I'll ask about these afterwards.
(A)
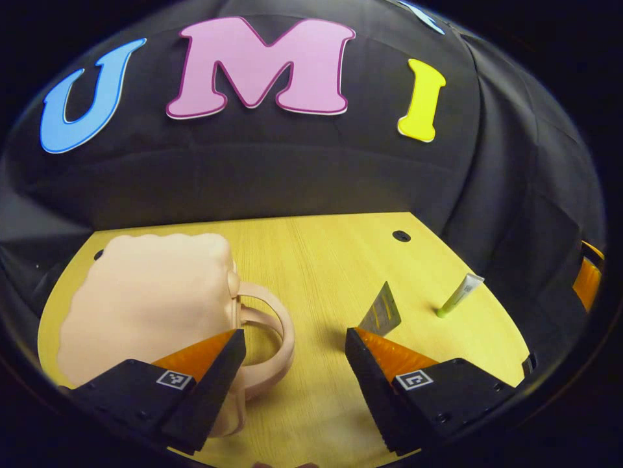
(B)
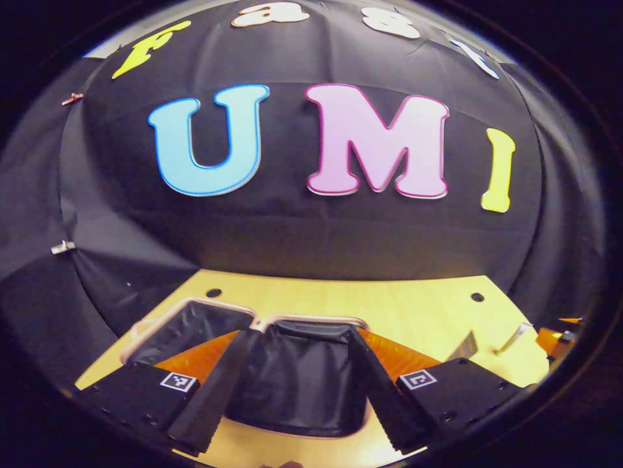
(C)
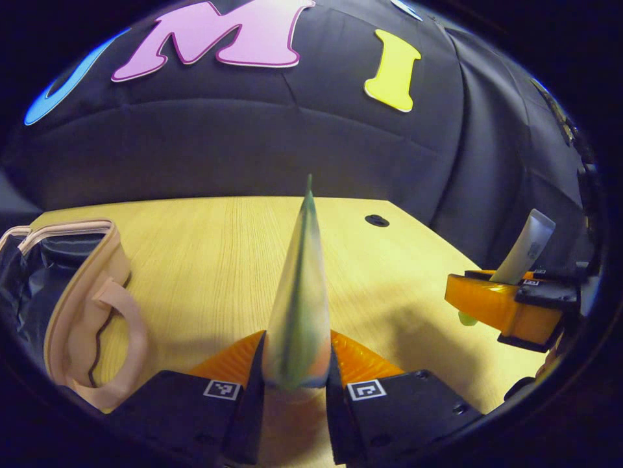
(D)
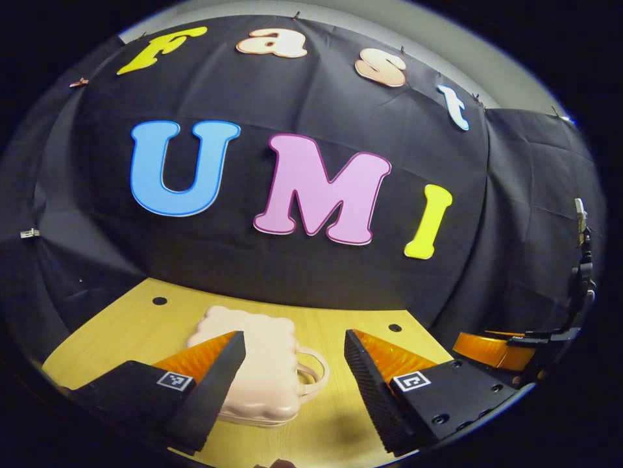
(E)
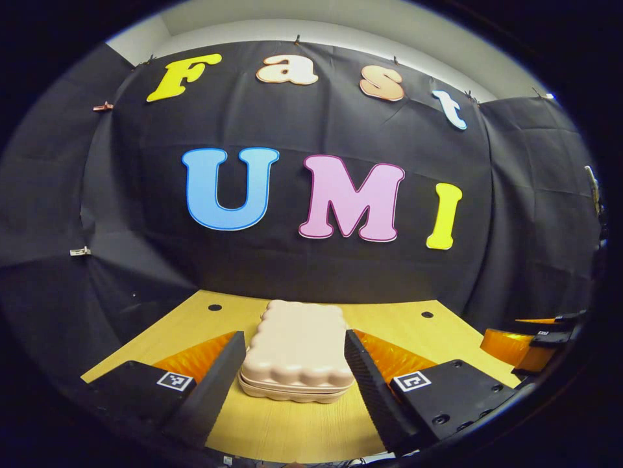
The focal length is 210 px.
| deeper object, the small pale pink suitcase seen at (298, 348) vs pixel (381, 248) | pixel (381, 248) |
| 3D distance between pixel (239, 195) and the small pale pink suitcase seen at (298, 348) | 0.569 m |
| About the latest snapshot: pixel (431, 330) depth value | 0.644 m |
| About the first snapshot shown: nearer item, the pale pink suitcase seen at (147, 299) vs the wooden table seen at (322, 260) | the pale pink suitcase |
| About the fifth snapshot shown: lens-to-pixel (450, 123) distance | 0.666 m |
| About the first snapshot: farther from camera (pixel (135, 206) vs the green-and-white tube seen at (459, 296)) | pixel (135, 206) |
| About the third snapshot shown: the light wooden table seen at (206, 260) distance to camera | 0.237 m |
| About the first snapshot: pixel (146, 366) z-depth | 0.055 m |
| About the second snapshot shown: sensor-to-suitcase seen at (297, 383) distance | 0.272 m |
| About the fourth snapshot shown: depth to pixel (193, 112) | 0.430 m |
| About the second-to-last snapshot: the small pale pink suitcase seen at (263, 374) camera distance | 0.282 m |
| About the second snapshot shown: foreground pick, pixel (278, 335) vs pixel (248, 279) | pixel (278, 335) |
